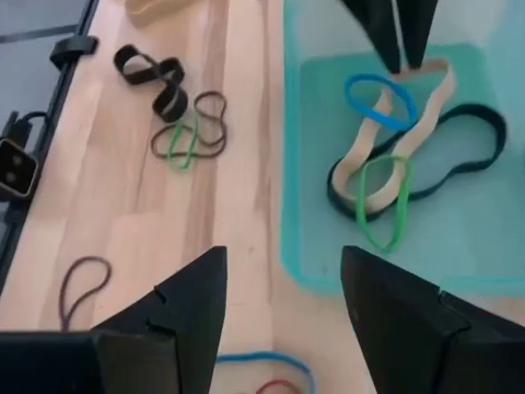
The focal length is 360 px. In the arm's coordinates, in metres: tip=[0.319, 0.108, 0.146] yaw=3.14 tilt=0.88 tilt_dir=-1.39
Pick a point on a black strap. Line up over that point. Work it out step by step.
Black strap: at (483, 113)
Going straight down, the gripper lands at: (314, 332)
Error right in the image ≈ 0.150 m
Error up in the image ≈ 0.160 m
Image right, in the arm's axes = (cos(yaw), sin(yaw)) = (cos(3.14), sin(3.14)) = (-1.000, 0.002)
Image up, in the arm's axes = (-sin(yaw), cos(yaw)) = (-0.002, -1.000)
Move = error right × image right + error up × image up = 0.150 × (-1.000, 0.002) + 0.160 × (-0.002, -1.000) = (-0.150, -0.160) m
Goal = tip + move = (0.319, 0.108) + (-0.150, -0.160) = (0.169, -0.052) m
Distance to move = √((-0.150)² + (-0.160)²) = 0.219 m
Lined up before moving (within 0.02 m)? 0.219 ≥ 0.02, so no
